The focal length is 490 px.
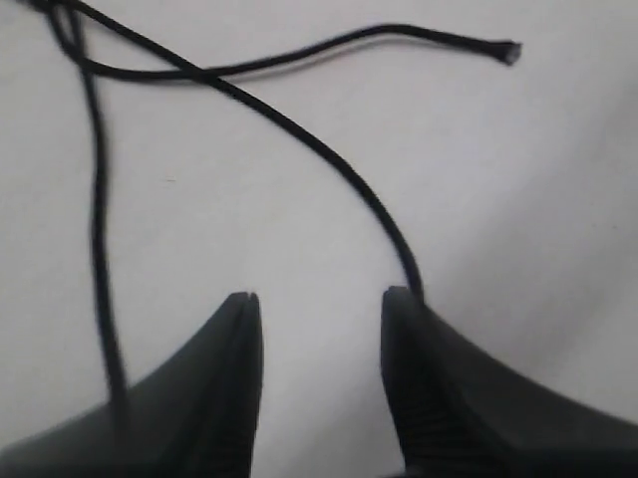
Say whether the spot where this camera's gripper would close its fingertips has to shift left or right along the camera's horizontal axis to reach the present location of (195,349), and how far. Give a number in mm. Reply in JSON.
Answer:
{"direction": "left", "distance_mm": 23}

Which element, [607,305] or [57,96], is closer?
[607,305]

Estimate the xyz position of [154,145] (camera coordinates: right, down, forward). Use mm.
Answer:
(-96, -42, 291)

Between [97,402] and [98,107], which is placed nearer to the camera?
[97,402]

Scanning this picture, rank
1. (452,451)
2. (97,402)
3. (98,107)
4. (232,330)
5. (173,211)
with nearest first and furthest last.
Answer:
(452,451)
(232,330)
(97,402)
(173,211)
(98,107)

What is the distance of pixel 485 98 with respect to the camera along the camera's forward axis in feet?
0.967

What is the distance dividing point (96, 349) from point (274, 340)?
0.089 m

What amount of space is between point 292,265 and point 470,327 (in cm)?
9.4

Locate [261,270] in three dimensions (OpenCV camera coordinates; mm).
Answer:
(-29, 28, 259)

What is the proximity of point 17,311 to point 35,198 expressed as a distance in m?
0.064

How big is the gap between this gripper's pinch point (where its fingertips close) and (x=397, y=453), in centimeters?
13.2

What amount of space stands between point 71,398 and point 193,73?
195 mm

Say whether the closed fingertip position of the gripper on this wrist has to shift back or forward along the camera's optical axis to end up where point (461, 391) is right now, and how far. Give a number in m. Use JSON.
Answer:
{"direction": "back", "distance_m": 0.049}

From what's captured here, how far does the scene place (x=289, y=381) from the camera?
0.237m

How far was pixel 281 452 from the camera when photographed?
22.5cm

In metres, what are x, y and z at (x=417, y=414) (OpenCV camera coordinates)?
(0.018, 0.036, 0.089)

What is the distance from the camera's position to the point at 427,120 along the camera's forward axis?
0.952ft

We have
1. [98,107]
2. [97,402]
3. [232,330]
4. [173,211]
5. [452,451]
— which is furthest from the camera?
[98,107]

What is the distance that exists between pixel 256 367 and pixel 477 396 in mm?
57

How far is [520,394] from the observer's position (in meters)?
0.070

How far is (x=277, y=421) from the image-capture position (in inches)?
9.06

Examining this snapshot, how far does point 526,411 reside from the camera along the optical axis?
64 mm

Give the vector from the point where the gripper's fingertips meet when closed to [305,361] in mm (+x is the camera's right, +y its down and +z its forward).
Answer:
(-7, 39, 120)

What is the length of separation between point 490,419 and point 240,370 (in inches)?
1.96

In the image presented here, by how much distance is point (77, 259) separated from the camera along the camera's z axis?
0.265 m

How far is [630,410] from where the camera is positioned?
0.226 metres

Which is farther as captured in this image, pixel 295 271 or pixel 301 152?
pixel 301 152
